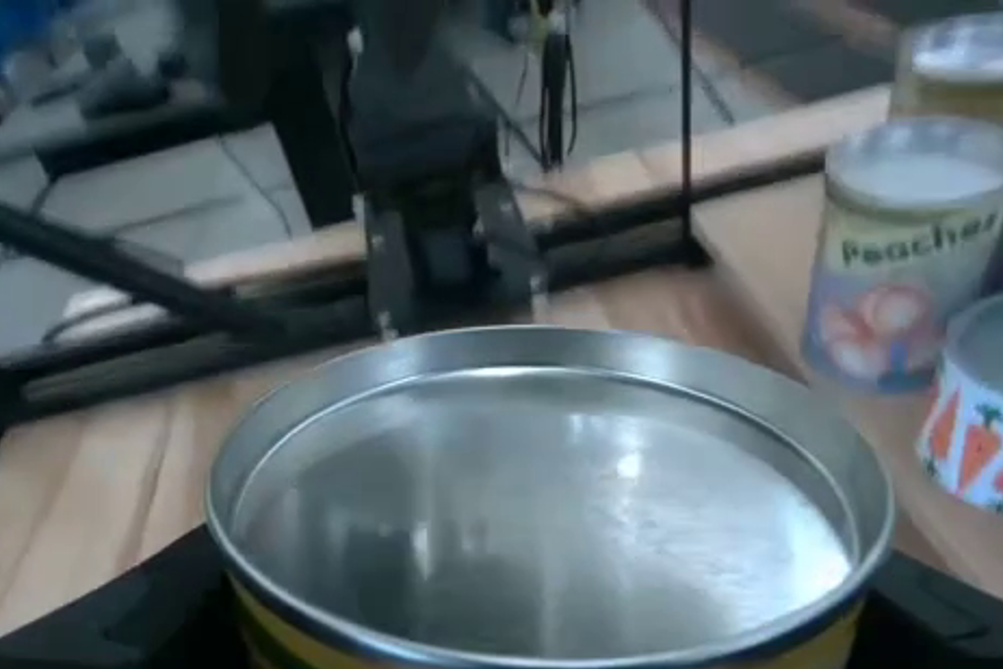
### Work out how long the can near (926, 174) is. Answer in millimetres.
115 mm

